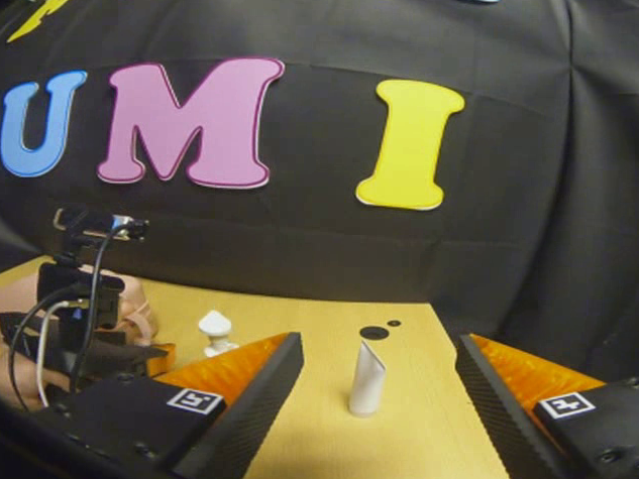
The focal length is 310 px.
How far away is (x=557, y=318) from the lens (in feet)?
1.705

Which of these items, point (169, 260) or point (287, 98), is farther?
point (169, 260)

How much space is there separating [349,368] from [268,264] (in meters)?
0.273

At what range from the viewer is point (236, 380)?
98mm

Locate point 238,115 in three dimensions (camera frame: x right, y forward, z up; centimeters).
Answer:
(-14.4, 45.5, 22.9)

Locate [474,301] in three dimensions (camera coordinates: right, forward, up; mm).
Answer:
(359, 640, -168)

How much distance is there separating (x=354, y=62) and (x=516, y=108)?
12.72 inches

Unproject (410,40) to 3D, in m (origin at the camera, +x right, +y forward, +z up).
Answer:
(0.134, 0.394, 0.388)

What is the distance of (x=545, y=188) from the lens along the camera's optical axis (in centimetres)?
50.9

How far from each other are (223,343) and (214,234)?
307 mm

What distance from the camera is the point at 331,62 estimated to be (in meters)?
0.418

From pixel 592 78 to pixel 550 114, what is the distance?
0.664 feet

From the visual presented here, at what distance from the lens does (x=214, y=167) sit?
19.50 inches

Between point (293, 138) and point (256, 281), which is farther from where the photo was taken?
point (256, 281)

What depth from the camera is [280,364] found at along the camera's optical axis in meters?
0.114

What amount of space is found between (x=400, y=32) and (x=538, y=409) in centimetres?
57.1

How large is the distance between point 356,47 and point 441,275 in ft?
1.755

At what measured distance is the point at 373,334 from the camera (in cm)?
53.9

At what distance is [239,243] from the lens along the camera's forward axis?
572mm

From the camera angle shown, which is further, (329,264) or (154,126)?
(329,264)

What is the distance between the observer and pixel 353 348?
497mm
